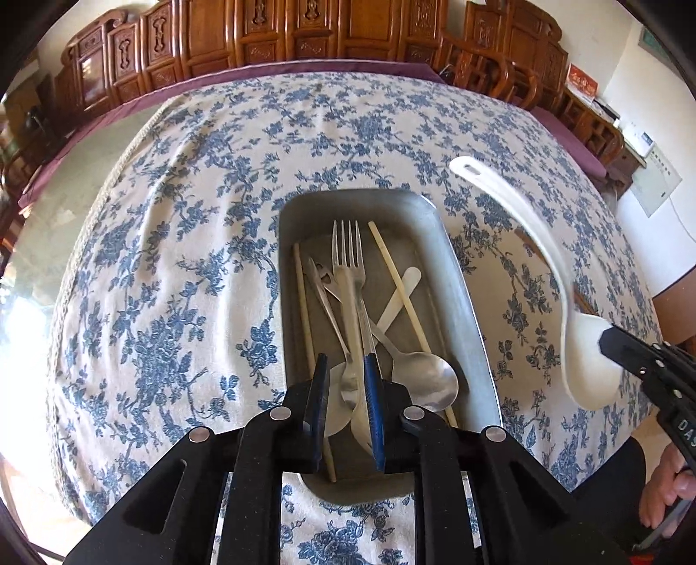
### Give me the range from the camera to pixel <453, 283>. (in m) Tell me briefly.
Looking through the camera, pixel <453, 283> is about 0.182m away.

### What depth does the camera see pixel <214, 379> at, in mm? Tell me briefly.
Measured from the camera, pixel <214, 379> is 178mm away.

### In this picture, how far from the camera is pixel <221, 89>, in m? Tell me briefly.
Relative to the camera, pixel <221, 89> sits at a depth of 0.402m.

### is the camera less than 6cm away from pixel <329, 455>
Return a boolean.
false

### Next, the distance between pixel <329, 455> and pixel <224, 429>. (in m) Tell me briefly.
Going straight from pixel <329, 455> to pixel <224, 429> covers 0.078m.

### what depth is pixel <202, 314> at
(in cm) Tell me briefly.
The distance between the lens and pixel <202, 314> is 20.0cm.

